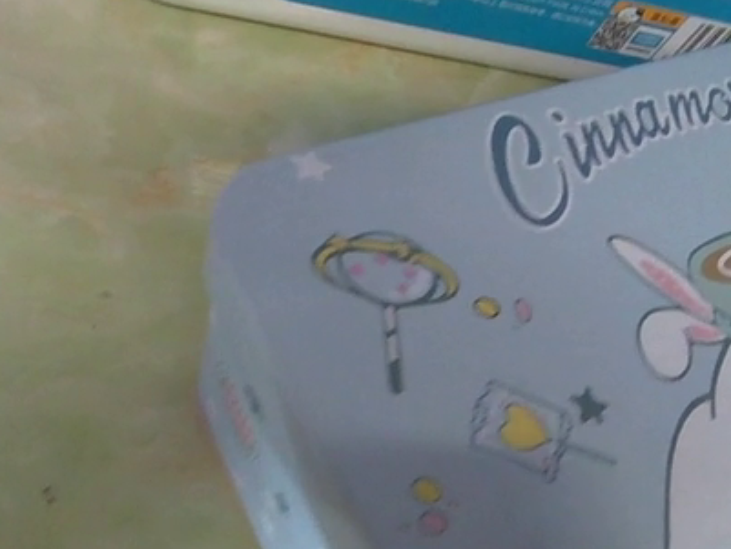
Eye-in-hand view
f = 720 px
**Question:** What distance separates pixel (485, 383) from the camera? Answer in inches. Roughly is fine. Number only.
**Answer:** 4

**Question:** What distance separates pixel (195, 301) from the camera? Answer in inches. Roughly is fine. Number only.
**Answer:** 7

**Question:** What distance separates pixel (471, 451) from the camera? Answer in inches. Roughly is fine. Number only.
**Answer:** 4

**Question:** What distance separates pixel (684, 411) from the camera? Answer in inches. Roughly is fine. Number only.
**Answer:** 4

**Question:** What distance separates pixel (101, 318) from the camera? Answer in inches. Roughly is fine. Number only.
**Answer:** 7

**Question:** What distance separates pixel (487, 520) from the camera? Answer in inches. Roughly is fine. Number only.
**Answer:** 4

